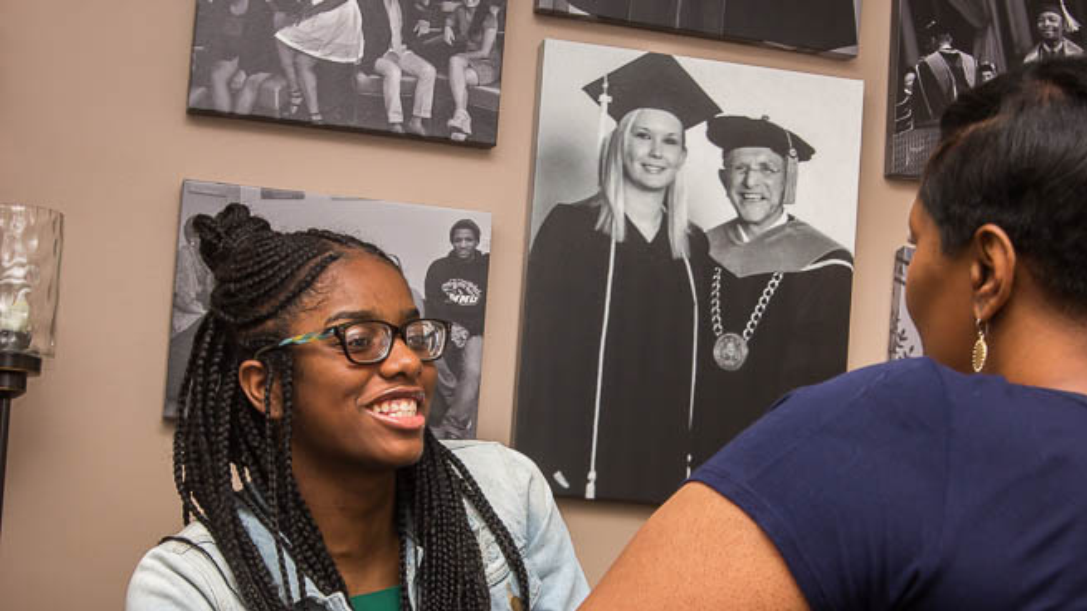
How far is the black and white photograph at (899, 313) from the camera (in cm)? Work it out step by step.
Endpoints: (904, 244), (904, 358)
Actual size ≈ 25.0 cm
Size in pixels = 358 - 244 = 114 px
Focal length ≈ 1210 px
Distance from the camera = focal length * actual size / size in pixels = 1210 * 25.0 / 114 = 265.4 cm
